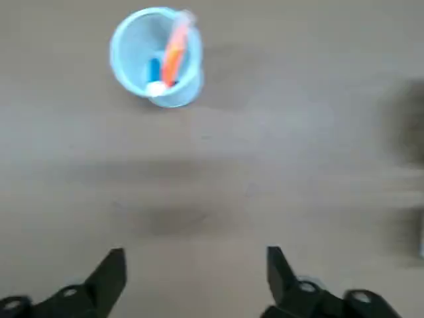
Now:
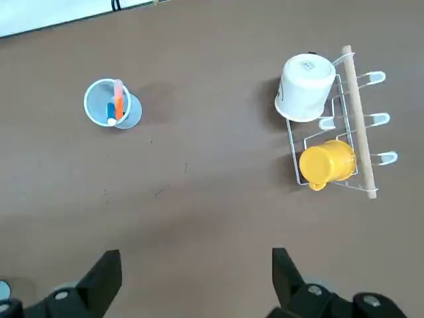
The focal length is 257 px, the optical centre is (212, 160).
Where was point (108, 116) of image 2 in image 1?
[149, 79]
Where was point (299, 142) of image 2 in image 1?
out of view
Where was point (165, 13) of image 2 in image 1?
out of view
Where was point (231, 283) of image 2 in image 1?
out of view
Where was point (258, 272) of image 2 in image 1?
out of view
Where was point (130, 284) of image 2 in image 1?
out of view
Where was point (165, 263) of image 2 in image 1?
out of view
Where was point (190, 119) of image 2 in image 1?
[276, 115]
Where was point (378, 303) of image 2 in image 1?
on the gripper
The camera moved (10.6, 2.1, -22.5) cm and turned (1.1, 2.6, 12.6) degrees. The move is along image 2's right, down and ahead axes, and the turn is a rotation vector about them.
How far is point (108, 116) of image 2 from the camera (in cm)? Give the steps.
Same point in image 1: (149, 79)
Lens distortion: small
Corrected for the turn = (149, 79) rotated by (-1.1, -2.6, -12.6) degrees = (121, 100)
Parallax in y = 100 - 116 = -16 px
Pixels from centre = 100 - 160 = -60 px
Depth = (focal length * move down - pixels from centre * move ahead) / parallax = (257 * 2.1 - (-60) * (-22.5)) / (-16) = (539.7 - 1350) / (-16) = -810.3 / (-16) = 50.6 cm
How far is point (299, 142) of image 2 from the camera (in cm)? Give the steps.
Same point in image 1: out of view, so can't triangulate
Depth ~ 57.7 cm
